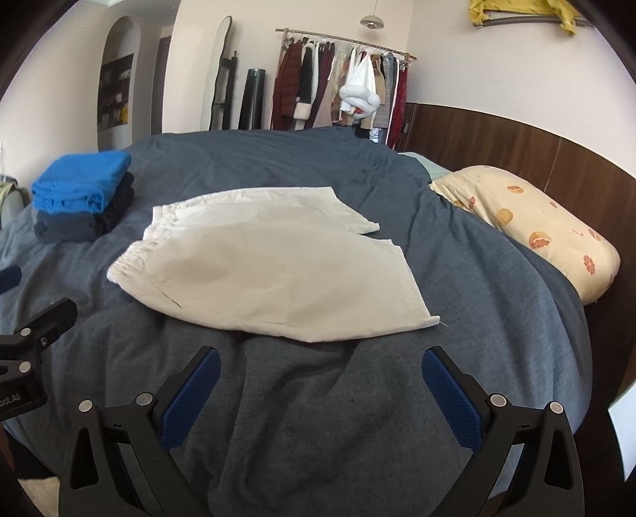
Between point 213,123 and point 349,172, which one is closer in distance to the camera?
point 349,172

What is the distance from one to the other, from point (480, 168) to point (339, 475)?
903 mm

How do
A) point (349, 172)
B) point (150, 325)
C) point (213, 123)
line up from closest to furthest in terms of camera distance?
1. point (150, 325)
2. point (349, 172)
3. point (213, 123)

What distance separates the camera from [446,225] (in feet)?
1.77

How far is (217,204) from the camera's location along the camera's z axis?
423mm

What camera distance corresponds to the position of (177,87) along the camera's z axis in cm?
135.9

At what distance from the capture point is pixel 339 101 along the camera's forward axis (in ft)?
4.52

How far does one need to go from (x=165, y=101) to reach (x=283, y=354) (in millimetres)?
2402

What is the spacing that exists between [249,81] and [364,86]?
0.91 m

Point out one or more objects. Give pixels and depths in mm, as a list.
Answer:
- shorts (270, 263): 293 mm
- pillow (528, 223): 418 mm
- bed (318, 418): 160 mm
- clothes rack (342, 84): 1297 mm

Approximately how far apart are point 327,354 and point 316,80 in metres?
1.73

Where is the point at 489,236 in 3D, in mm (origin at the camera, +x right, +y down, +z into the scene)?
(355, -79, 423)

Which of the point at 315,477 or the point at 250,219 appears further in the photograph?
the point at 250,219

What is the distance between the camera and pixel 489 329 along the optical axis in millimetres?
229

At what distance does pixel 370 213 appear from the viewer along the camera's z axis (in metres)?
0.53

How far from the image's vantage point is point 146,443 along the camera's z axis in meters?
0.04

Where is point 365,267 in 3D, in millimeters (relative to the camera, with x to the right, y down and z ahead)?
(58, -9, 315)

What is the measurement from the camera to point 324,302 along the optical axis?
10.24 inches
